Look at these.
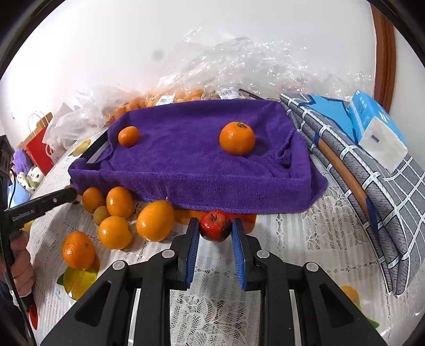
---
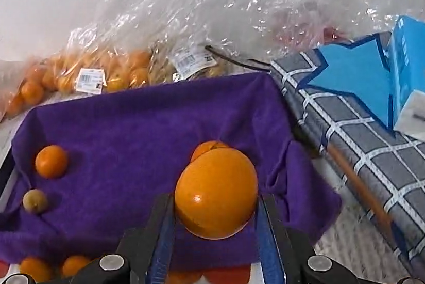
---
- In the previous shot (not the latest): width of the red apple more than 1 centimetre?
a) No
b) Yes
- b
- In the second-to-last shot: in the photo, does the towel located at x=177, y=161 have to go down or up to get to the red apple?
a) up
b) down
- b
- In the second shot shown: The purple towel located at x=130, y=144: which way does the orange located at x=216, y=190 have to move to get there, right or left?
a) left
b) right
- a
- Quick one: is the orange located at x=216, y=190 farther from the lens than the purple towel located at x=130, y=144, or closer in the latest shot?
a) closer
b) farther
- a
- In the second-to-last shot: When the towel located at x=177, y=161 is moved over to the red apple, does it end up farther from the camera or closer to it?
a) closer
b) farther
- a
